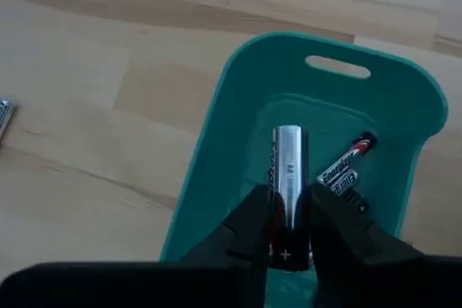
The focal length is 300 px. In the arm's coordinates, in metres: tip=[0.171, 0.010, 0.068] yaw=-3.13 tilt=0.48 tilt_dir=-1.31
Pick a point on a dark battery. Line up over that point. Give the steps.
Dark battery: pixel (345, 167)
Going straight down, the gripper lands at: (284, 194)
Offset right in the image ~ 0.034 m
Offset up in the image ~ 0.012 m
Image right, in the arm's axes = (cos(yaw), sin(yaw)) = (cos(-3.13), sin(-3.13)) = (-1.000, -0.012)
Image up, in the arm's axes = (-sin(yaw), cos(yaw)) = (0.012, -1.000)
Move = offset right * image right + offset up * image up = 0.034 * (-1.000, -0.012) + 0.012 * (0.012, -1.000) = (-0.034, -0.012) m
New position = tip + move = (0.171, 0.010) + (-0.034, -0.012) = (0.137, -0.002) m
Distance to move = sqrt((-0.034)**2 + (-0.012)**2) = 0.036 m
Lined up already (within 0.02 m)? 0.036 >= 0.02, so no
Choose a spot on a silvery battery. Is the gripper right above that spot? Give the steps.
Silvery battery: pixel (287, 183)
Going straight down, the gripper lands at: (284, 194)
Offset right in the image ~ 0.002 m
Offset up in the image ~ 0.004 m
Image right, in the arm's axes = (cos(yaw), sin(yaw)) = (cos(-3.13), sin(-3.13)) = (-1.000, -0.012)
Image up, in the arm's axes = (-sin(yaw), cos(yaw)) = (0.012, -1.000)
Move = offset right * image right + offset up * image up = 0.002 * (-1.000, -0.012) + 0.004 * (0.012, -1.000) = (-0.002, -0.004) m
New position = tip + move = (0.171, 0.010) + (-0.002, -0.004) = (0.169, 0.006) m
Distance to move = sqrt((-0.002)**2 + (-0.004)**2) = 0.004 m
Lined up (within 0.02 m)? 0.004 < 0.02, so yes
